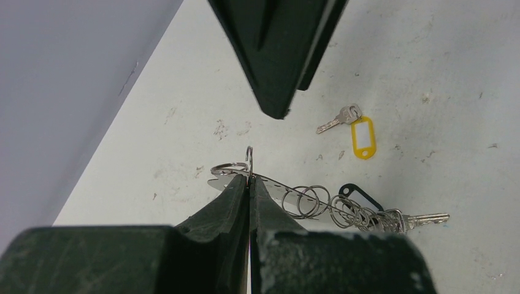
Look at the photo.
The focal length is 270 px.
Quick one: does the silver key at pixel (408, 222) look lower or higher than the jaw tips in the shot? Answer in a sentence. The silver key at pixel (408, 222) is lower in the shot.
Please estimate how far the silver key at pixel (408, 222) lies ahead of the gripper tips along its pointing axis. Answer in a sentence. In the gripper's forward direction, the gap from the tips to the silver key at pixel (408, 222) measures 0.6 inches.
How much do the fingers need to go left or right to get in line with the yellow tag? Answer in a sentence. To line the gripper up with the yellow tag, it needs to move 4.5 inches right.
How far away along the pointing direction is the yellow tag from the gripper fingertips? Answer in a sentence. In the pointing direction, the distance still to close between the jaws and the yellow tag is 4.7 inches.
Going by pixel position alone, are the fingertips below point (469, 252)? No.
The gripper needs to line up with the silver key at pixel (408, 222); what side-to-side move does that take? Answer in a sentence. The horizontal offset in the image from the tool tip to the silver key at pixel (408, 222) is 5.3 inches right.
